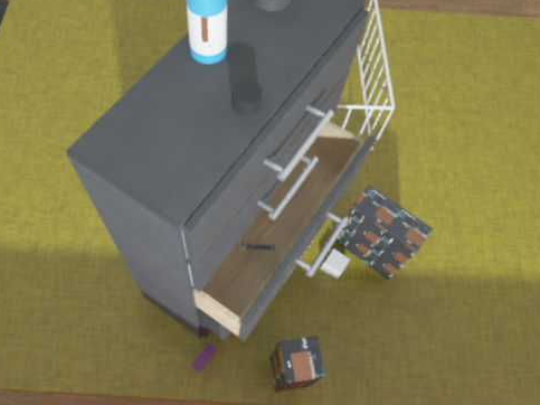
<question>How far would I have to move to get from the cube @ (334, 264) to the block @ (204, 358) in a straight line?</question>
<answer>13.8 in.</answer>
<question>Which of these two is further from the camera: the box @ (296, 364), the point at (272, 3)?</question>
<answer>The box @ (296, 364).</answer>
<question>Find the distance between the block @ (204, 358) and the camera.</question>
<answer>39.6 in.</answer>
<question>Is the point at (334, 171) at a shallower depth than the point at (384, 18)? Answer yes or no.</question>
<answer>Yes.</answer>
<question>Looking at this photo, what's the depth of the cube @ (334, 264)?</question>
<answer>43.6 in.</answer>
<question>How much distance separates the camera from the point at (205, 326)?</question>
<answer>37.3 in.</answer>
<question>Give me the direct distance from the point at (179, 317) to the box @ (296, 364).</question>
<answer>10.6 in.</answer>
